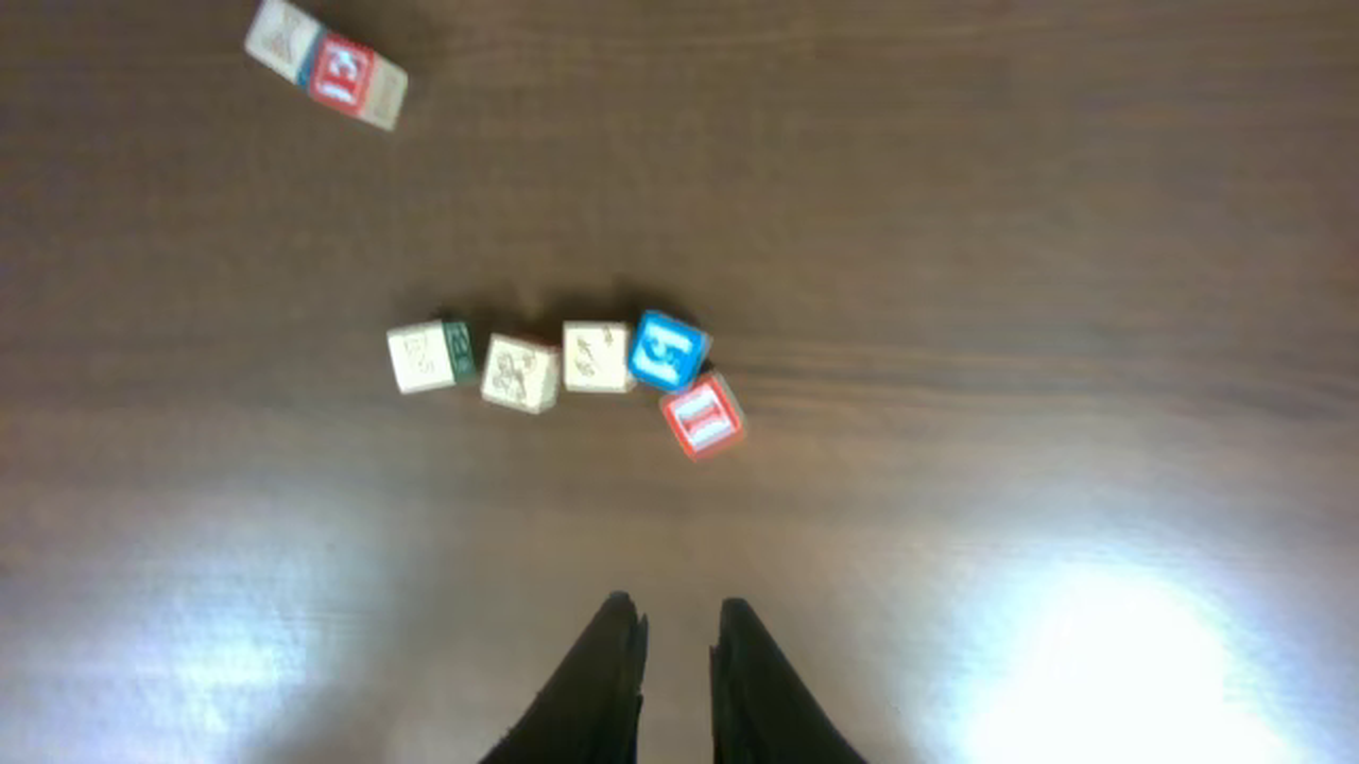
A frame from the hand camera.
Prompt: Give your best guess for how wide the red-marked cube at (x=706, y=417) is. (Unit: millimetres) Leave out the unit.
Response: 31

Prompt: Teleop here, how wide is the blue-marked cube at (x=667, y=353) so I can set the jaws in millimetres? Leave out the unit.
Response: 33

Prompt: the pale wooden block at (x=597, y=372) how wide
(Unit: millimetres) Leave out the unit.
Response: 30

